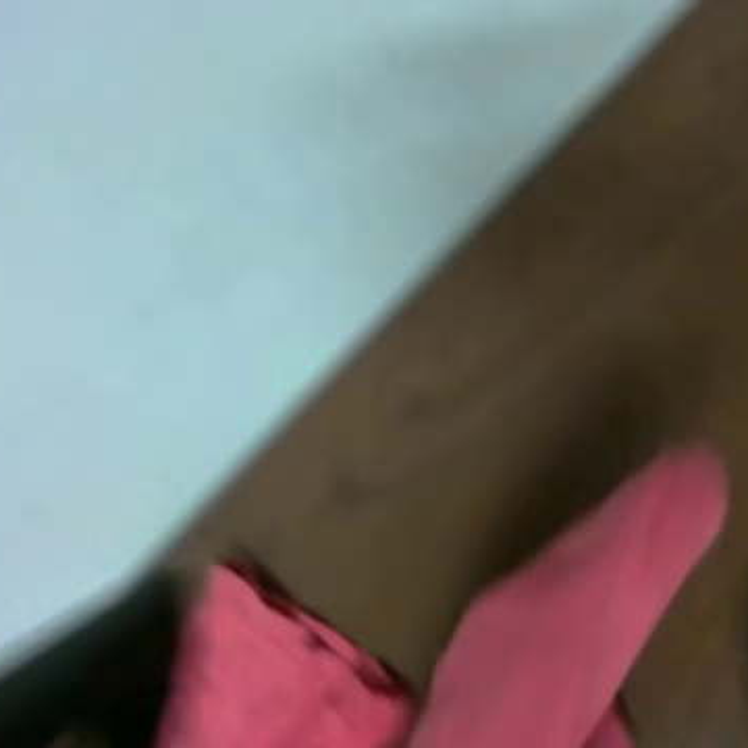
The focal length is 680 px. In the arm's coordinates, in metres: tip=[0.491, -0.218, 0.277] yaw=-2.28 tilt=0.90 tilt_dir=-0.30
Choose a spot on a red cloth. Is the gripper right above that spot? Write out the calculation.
Red cloth: at (277, 686)
Spot straight below the gripper: (725, 633)
Offset right in the image ≈ -0.277 m
Offset up in the image ≈ -0.035 m
Image right, in the arm's axes = (cos(yaw), sin(yaw)) = (cos(-2.28), sin(-2.28)) = (-0.651, -0.759)
Image up, in the arm's axes = (-sin(yaw), cos(yaw)) = (0.759, -0.651)
Move = offset right · image right + offset up · image up = -0.277 · (-0.651, -0.759) + (-0.035) · (0.759, -0.651) = (0.154, 0.233) m
Target = tip + move = (0.491, -0.218) + (0.154, 0.233) = (0.645, 0.015) m
Length of the move = √(0.154² + 0.233²) = 0.279 m
Lined up (within 0.02 m)? 0.279 ≥ 0.02, so no
